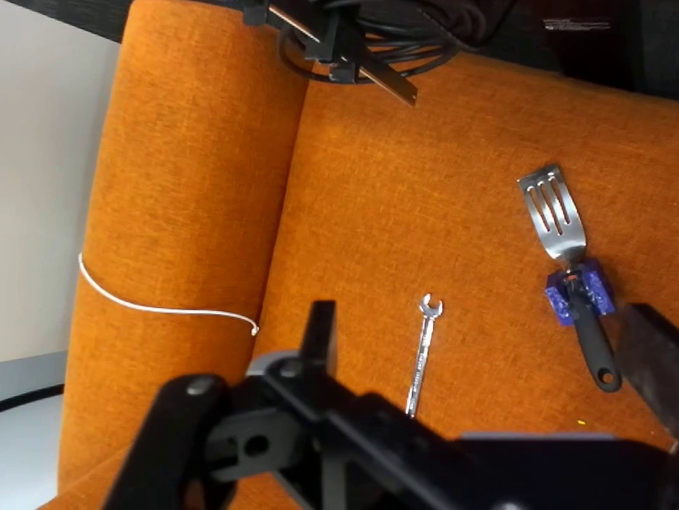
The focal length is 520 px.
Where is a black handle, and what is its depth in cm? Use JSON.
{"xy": [592, 337], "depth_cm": 45.9}
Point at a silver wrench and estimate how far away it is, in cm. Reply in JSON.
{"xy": [431, 312], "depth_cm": 59.0}
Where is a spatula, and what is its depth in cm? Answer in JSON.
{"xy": [551, 207], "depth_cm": 51.9}
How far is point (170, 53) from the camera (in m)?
0.62
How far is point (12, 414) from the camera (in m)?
1.09
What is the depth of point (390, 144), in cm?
60.8
